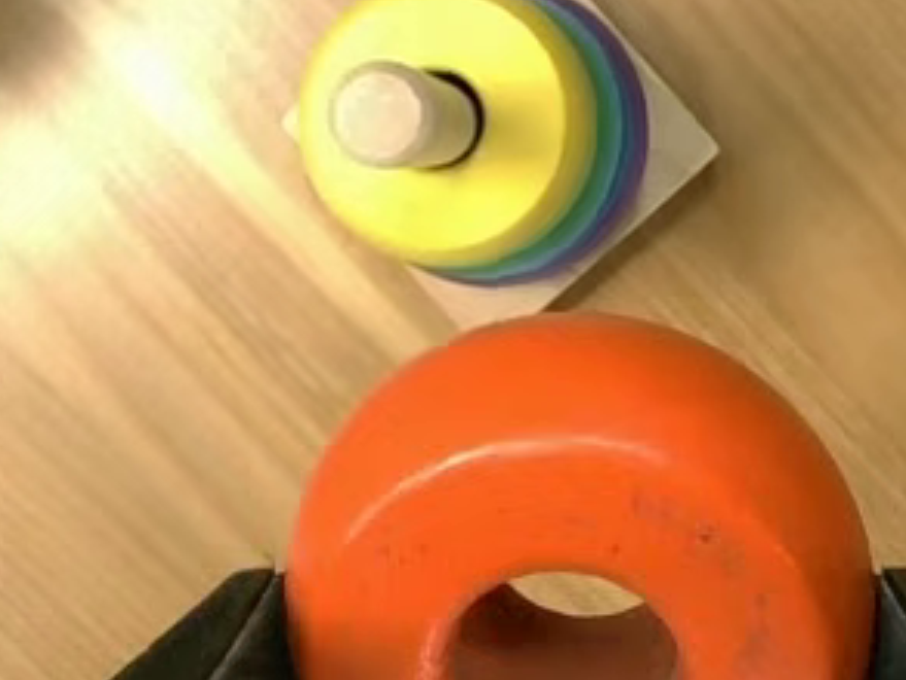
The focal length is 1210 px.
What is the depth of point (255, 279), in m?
0.341
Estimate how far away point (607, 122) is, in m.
0.255
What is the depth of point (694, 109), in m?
0.336
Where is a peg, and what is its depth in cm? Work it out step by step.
Position in the image: (406, 112)
Edges: (403, 66), (403, 168)
Span in pixels = 168 - 66 = 102 px
Actual span ≈ 1.3 cm
Distance = focal length * actual span / span in pixels = 1210 * 1.3 / 102 = 15.4 cm
